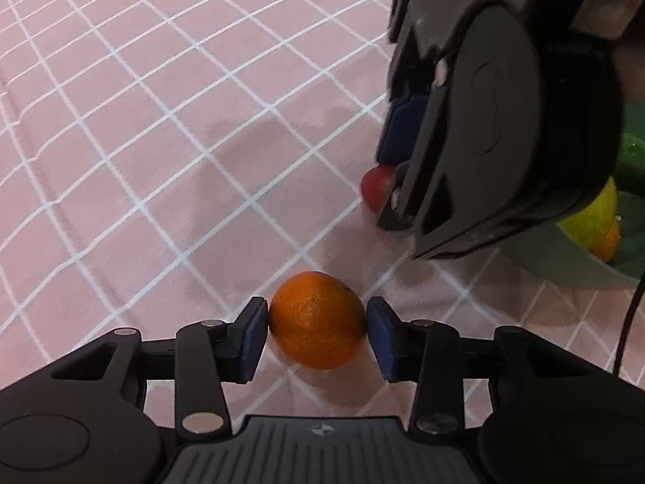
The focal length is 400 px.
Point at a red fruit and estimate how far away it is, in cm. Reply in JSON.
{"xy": [378, 186], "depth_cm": 19.4}
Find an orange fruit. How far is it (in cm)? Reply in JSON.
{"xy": [607, 243], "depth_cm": 18.7}
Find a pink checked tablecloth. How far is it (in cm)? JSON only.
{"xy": [105, 96], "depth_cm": 22.0}
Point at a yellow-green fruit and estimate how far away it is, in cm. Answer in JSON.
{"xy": [592, 216], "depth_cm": 18.2}
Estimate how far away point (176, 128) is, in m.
0.22
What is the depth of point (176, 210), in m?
0.20
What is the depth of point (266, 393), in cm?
17.0
